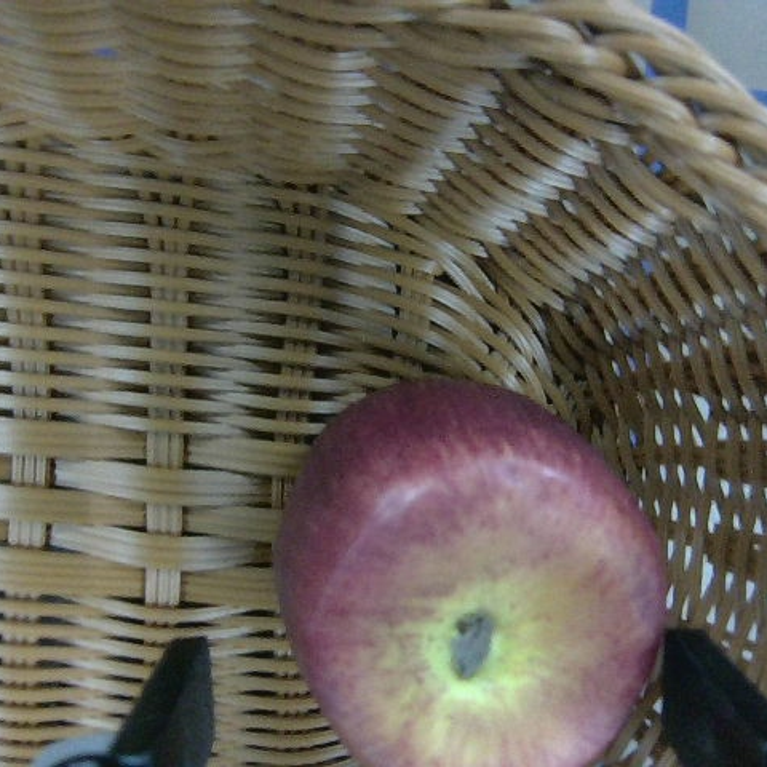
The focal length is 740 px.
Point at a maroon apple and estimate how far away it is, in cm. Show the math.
Position in the image: (472, 566)
Endpoints: (275, 572), (663, 572)
Size in the image = 663 - 275 = 388 px
Actual size ≈ 7.3 cm
Depth = focal length · actual size / size in the image = 740 · 7.3 / 388 = 13.9 cm
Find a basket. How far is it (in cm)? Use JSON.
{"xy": [166, 230], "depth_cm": 17.9}
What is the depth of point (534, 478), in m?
0.129
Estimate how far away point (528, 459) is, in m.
0.131
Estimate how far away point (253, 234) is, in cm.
18.3
